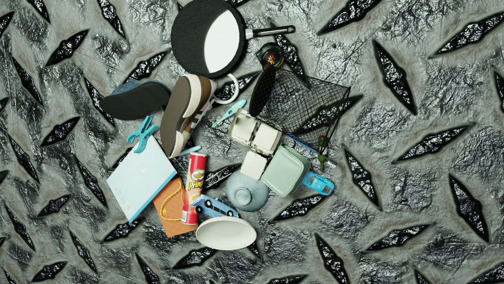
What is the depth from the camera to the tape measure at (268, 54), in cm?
97.3
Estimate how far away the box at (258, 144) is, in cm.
104.2
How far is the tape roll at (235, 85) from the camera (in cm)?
104.9
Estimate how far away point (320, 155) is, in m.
0.998
